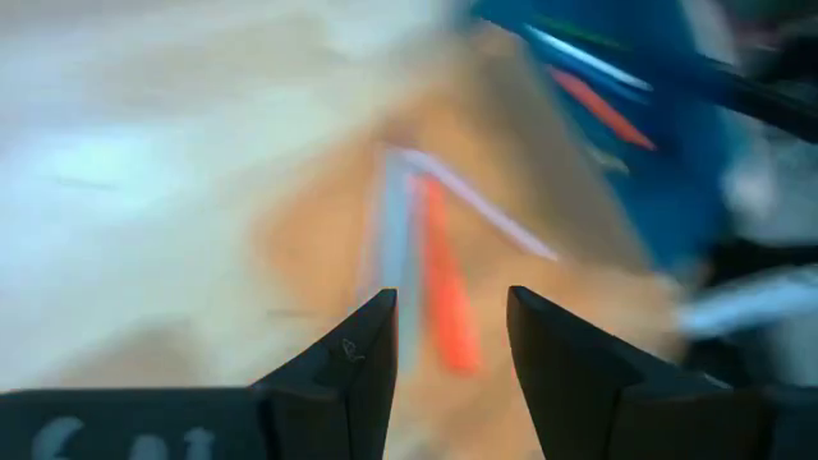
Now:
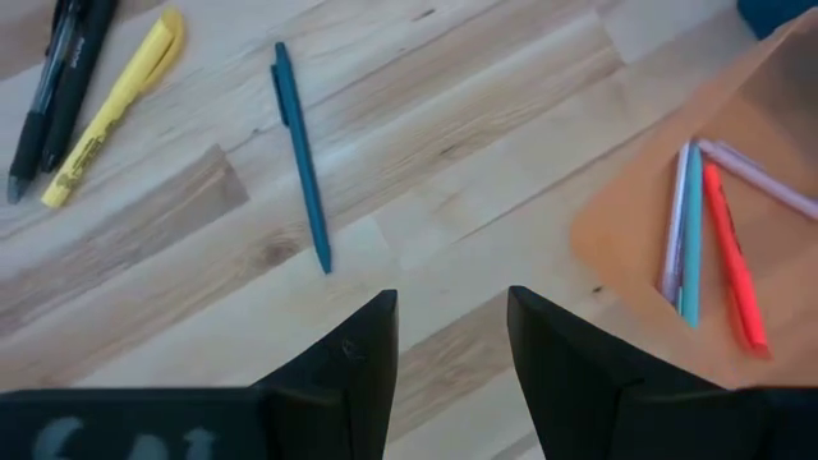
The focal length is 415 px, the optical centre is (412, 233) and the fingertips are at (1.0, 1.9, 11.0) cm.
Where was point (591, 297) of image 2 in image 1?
[267, 321]
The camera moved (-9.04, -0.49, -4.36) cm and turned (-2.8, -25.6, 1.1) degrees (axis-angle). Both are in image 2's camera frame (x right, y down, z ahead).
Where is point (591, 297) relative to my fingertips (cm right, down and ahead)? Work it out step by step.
Match in image 1: (267, 321)
Lens distortion: small
With the camera's turn undone = (267, 321) rotated by (2.8, 25.6, -1.1) degrees = (460, 297)
Shift in x = 460 - 591 = -131 px
Pixels from centre = 460 - 412 = 48 px
Depth = (focal length * move right - pixels from centre * move ahead) / shift = (415 * (-9.04) - 48 * (-4.36)) / (-131) = (-3751.6 - (-209.28)) / (-131) = -3542.32 / (-131) = 27.0 cm
Right of the camera = (x - centre x) * depth / focal length = (591 - 412) * 27.0 / 415 = 11.6 cm
Down from the camera = (y - centre y) * depth / focal length = (297 - 233) * 27.0 / 415 = 4.2 cm
Offset = (right, down, depth) - fingertips = (11.6, 4.2, 27.0) - (1.0, 1.9, 11.0) = (10.6, 2.3, 16.0) cm
Between the fingers? no
